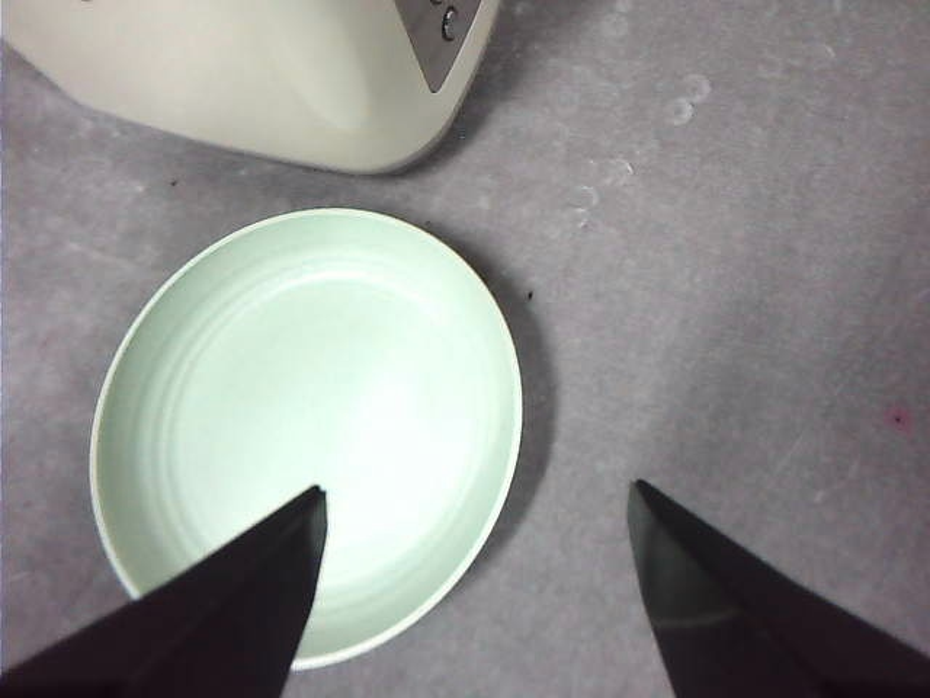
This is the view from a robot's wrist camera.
Seen from the wrist camera, the toaster at [346, 86] sits off the gripper axis vertically, at 7 cm up.
The toaster at [346, 86] lies to the gripper's left.
Measured left/right from the fingertips, the plate at [327, 349] sits 7 cm to the left.
The axial distance from the jaws to the toaster at [346, 86] is 18 cm.
